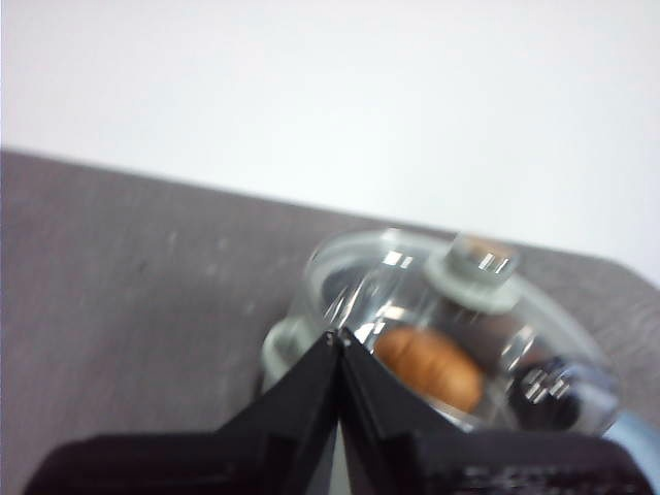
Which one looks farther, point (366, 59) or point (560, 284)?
point (560, 284)

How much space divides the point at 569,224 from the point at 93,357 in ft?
3.317

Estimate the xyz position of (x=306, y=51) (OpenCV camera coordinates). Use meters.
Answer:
(-0.048, -0.305, 0.727)

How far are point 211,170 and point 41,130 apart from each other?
244 mm

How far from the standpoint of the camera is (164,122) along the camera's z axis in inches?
28.39

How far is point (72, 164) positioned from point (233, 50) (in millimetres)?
292

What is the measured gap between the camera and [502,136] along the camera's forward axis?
0.902m

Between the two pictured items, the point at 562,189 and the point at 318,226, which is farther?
the point at 562,189

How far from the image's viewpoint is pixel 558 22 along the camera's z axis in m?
0.803

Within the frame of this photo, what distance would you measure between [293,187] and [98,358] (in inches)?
20.05

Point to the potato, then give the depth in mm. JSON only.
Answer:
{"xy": [428, 365], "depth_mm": 359}

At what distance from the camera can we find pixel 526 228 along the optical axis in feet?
3.430

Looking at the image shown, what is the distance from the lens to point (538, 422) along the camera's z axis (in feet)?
1.080

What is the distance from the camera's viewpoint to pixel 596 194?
3.423ft

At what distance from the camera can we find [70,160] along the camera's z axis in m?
0.707

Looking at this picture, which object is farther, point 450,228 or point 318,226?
point 450,228

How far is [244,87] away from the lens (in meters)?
0.729

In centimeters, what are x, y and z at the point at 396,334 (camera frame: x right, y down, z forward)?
(5.0, 7.4, 39.8)
